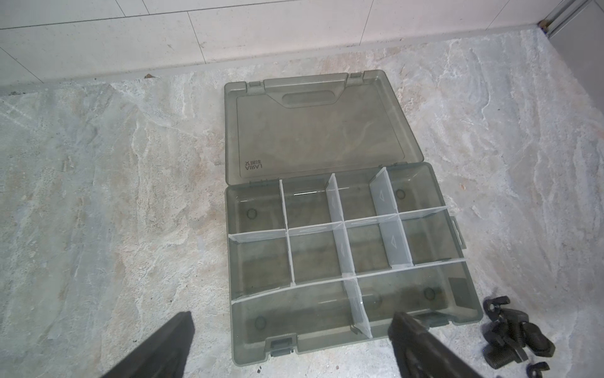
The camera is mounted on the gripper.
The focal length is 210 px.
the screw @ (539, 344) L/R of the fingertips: right
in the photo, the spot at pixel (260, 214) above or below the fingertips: above
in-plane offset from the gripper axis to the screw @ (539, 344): 32 centimeters to the right and 19 centimeters down
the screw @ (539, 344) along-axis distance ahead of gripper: 10 centimeters
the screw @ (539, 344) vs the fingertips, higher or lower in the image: lower
